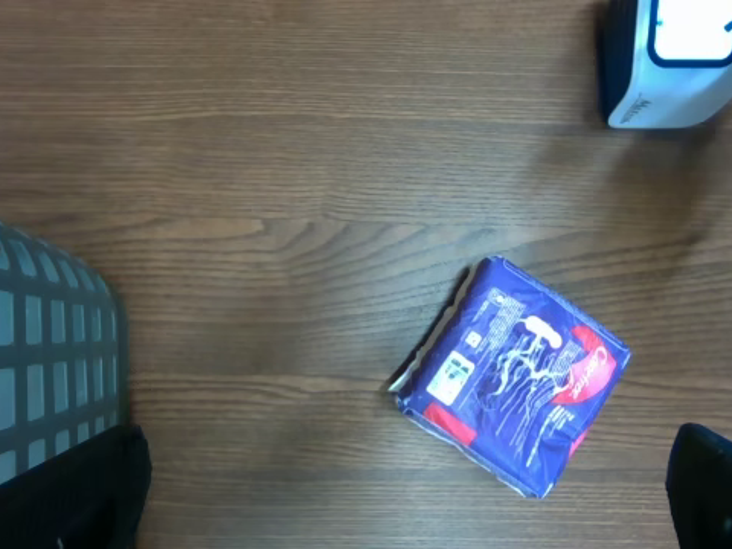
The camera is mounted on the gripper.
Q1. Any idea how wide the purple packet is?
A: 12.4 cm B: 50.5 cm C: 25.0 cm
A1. A

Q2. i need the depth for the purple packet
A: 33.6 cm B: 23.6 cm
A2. A

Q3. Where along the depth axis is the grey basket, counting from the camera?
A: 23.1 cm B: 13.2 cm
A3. A

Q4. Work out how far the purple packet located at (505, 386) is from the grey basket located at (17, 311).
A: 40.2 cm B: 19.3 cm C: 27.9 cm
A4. C

